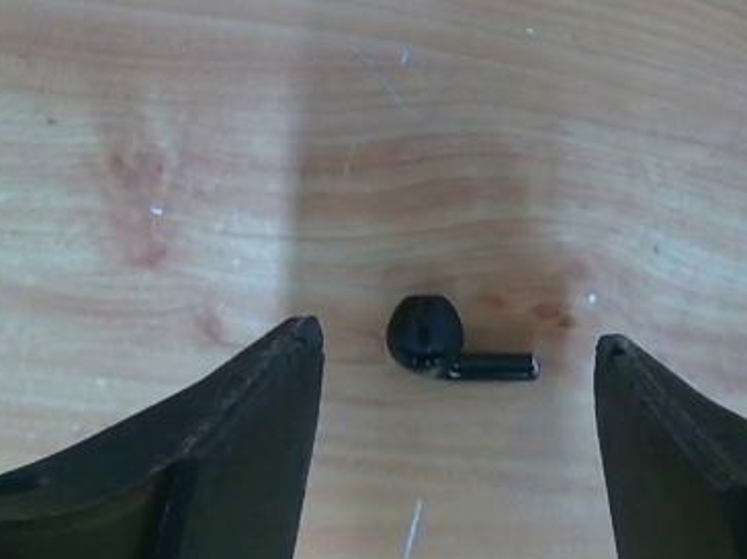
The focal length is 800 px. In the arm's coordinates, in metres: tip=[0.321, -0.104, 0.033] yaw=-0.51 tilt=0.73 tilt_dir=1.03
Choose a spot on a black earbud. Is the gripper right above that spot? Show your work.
Black earbud: pixel (447, 336)
Where the gripper would land: (452, 326)
Gap right in the picture ≈ -0.001 m
Gap up in the picture ≈ -0.003 m
Picture right, in the arm's axes = (cos(yaw), sin(yaw)) = (cos(-0.51), sin(-0.51)) = (0.873, -0.488)
Picture up, in the arm's axes = (-sin(yaw), cos(yaw)) = (0.488, 0.873)
Move = gap right × picture right + gap up × picture up = -0.001 × (0.873, -0.488) + (-0.003) × (0.488, 0.873) = (-0.002, -0.002) m
Target = tip + move = (0.321, -0.104) + (-0.002, -0.002) = (0.319, -0.106) m
Length of the move = √((-0.002)² + (-0.002)²) = 0.003 m
Lined up (within 0.02 m)? 0.003 < 0.02, so yes
